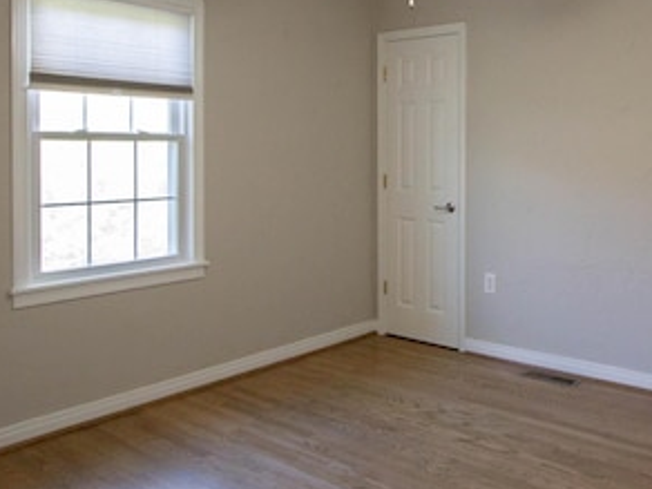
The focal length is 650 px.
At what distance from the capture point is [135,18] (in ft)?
11.4

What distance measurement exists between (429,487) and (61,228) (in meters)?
2.11

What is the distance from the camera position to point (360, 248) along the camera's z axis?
15.6 ft

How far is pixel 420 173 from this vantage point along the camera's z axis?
4.49 meters

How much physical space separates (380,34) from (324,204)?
1.29 m

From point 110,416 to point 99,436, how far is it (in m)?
0.22

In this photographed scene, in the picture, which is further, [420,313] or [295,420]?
[420,313]

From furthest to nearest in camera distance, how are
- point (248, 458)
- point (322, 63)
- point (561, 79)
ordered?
1. point (322, 63)
2. point (561, 79)
3. point (248, 458)

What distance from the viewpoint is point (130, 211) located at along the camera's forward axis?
367 cm

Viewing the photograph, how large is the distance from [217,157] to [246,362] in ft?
4.07

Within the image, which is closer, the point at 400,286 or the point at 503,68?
the point at 503,68

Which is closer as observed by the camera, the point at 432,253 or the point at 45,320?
the point at 45,320

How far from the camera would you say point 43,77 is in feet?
10.5

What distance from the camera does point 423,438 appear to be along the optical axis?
3.11m

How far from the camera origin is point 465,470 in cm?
279

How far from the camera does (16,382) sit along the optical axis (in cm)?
334

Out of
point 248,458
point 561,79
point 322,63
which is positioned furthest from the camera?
point 322,63

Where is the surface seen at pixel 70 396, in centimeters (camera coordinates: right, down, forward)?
(-118, 70, 351)

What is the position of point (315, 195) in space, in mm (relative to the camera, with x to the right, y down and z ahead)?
(-40, -343, 4419)

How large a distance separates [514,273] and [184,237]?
199 centimetres

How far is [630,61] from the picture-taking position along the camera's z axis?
10.9 ft

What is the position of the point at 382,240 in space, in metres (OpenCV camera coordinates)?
(0.44, -0.05, 4.80)

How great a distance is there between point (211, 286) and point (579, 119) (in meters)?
2.35
